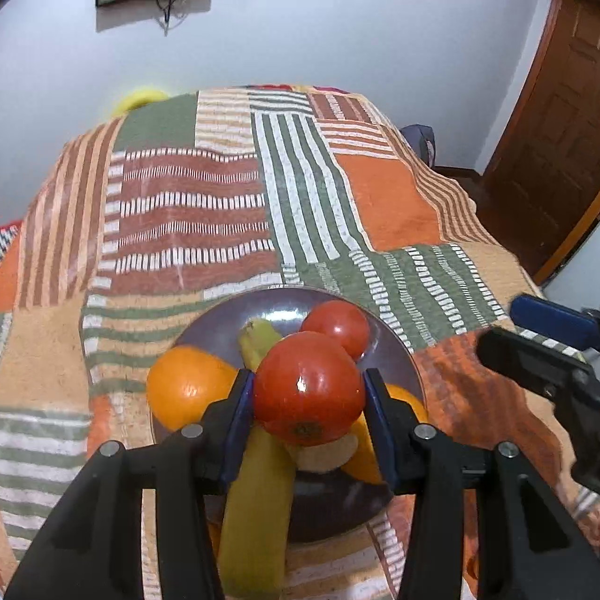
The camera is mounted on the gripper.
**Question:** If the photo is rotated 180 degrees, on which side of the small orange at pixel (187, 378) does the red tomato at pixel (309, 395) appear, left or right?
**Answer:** left

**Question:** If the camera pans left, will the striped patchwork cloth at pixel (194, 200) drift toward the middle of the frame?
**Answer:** yes

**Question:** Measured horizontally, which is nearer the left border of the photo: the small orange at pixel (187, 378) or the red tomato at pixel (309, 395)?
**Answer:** the small orange

